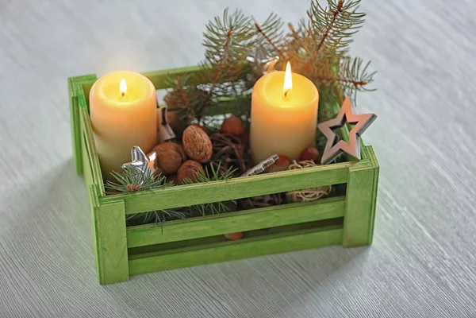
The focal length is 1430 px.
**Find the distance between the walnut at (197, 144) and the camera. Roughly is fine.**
Approximately 1.38 metres.

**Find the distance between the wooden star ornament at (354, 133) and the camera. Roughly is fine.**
Approximately 1.37 metres.

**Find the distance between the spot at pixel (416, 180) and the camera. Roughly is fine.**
Approximately 1.49 metres.

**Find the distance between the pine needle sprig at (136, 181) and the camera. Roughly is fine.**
Approximately 1.32 metres.

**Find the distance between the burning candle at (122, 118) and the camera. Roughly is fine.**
Approximately 1.37 metres.

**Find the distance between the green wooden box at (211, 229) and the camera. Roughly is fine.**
Approximately 1.38 metres.

